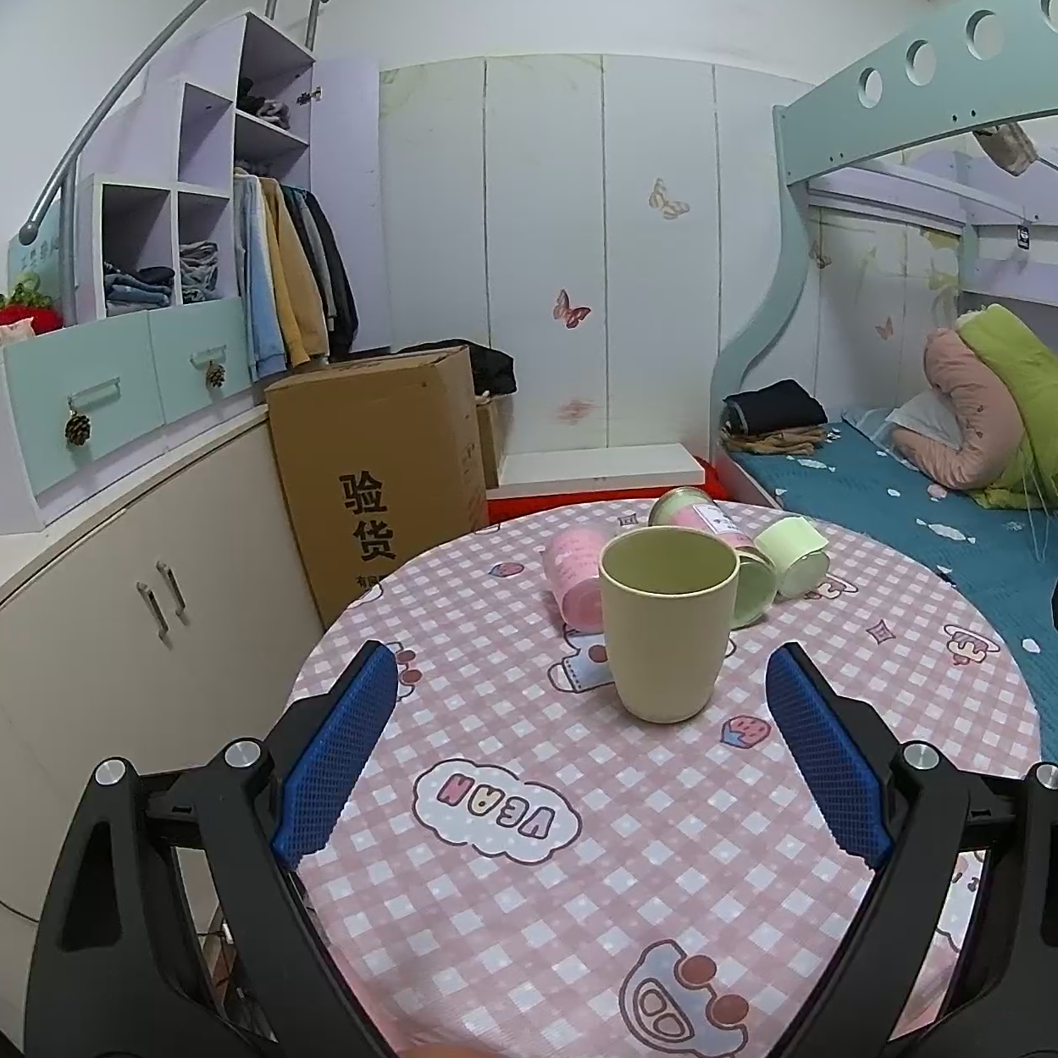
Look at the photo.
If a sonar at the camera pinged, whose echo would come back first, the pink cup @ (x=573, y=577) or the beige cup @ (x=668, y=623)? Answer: the beige cup
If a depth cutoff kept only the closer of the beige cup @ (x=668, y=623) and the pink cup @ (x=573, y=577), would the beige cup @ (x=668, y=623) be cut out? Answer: no
